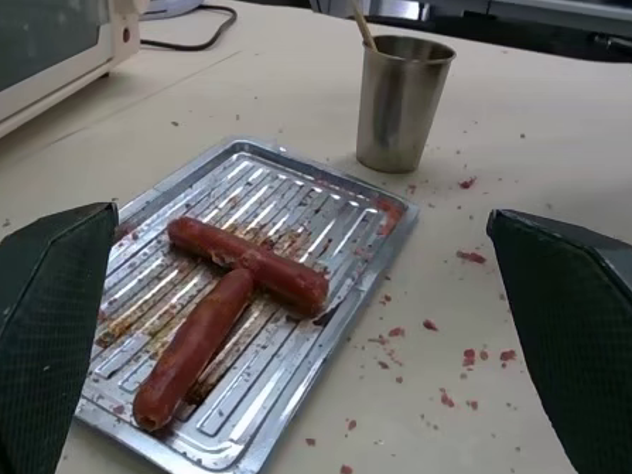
The real width of the cup is roughly 50 mm.
Judging from the image, the cup is about 97 mm long.
In the depth comparison of the cup and the tray, the closer one is the tray.
